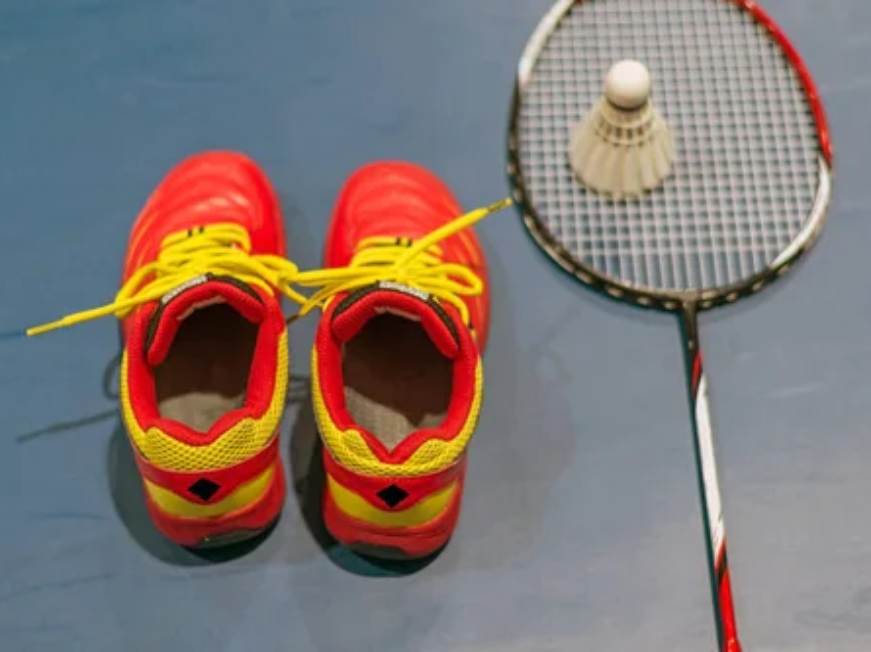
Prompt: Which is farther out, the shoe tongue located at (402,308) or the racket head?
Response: The racket head.

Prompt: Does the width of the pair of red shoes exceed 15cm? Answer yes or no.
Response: Yes.

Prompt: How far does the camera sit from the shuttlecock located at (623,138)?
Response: 103.6cm.

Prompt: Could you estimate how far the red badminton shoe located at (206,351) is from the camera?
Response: 97.8cm.

